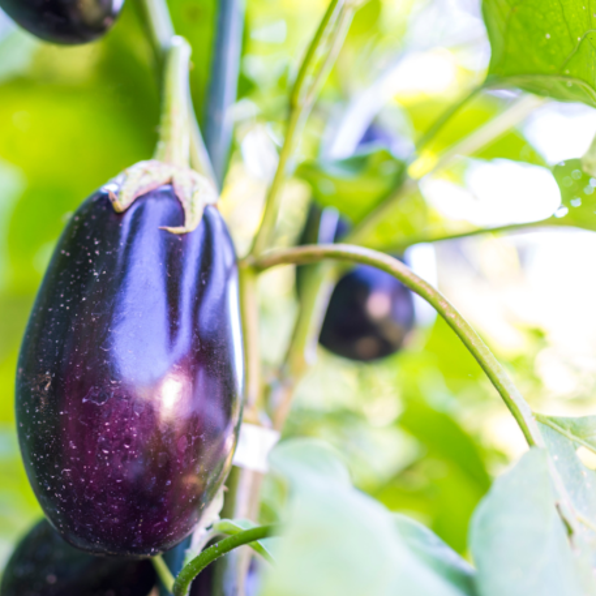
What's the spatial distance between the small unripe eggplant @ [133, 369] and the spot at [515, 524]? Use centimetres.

Approx. 13.4 cm.

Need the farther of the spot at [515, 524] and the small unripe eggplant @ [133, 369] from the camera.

The small unripe eggplant @ [133, 369].

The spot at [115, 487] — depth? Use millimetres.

Approx. 293 mm.

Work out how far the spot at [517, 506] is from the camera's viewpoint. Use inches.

Approx. 9.0 in.

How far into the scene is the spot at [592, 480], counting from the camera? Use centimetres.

Approx. 29.4 cm.

